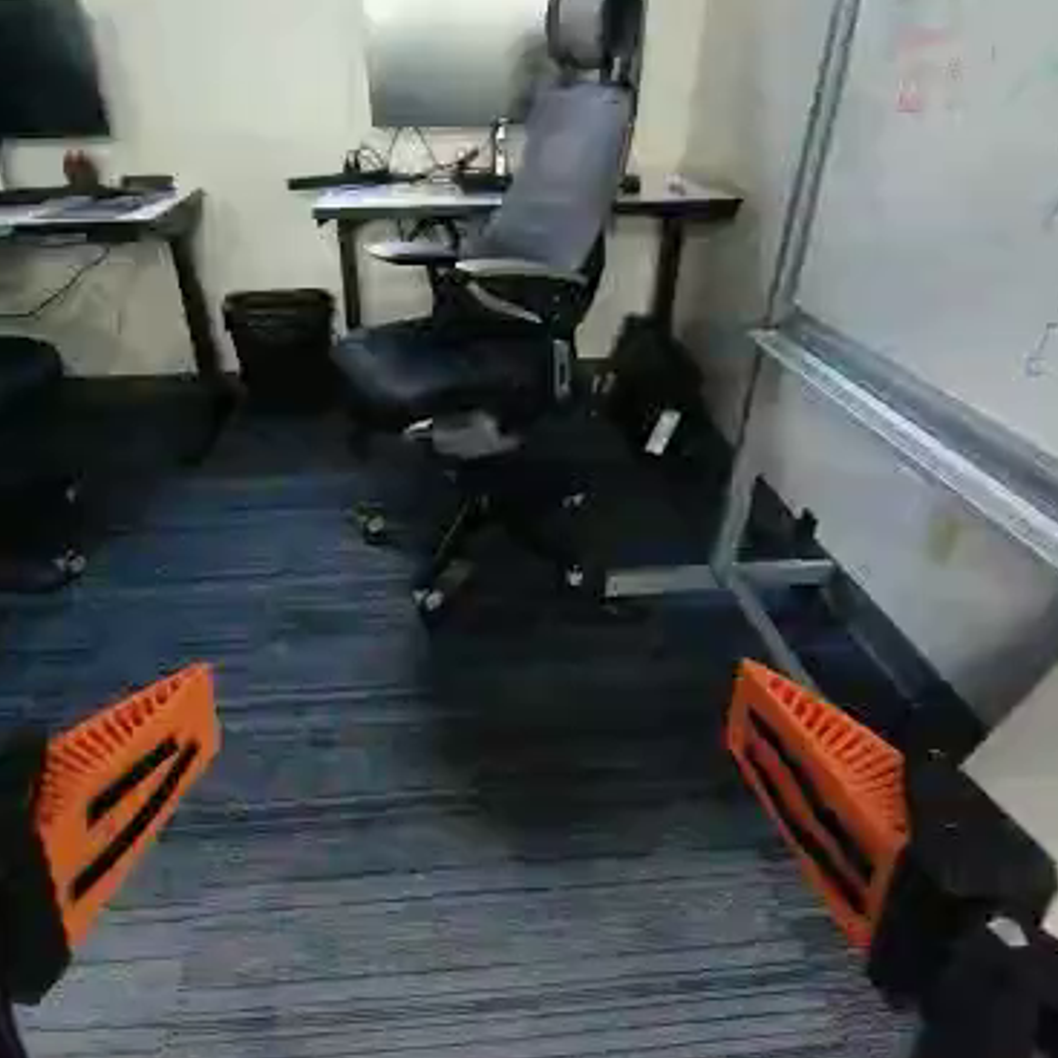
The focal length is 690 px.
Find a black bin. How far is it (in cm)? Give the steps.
Position in the image: (275, 324)
Endpoints: (278, 293), (282, 408)
Size in the image = √((282 - 278)² + (408 - 293)²) = 115 px
Actual size ≈ 40.3 cm
Distance from the camera = focal length × actual size / size in the image = 690 × 40.3 / 115 = 241.8 cm
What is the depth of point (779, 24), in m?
1.737
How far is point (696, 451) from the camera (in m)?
2.252
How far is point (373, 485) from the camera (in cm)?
209.4
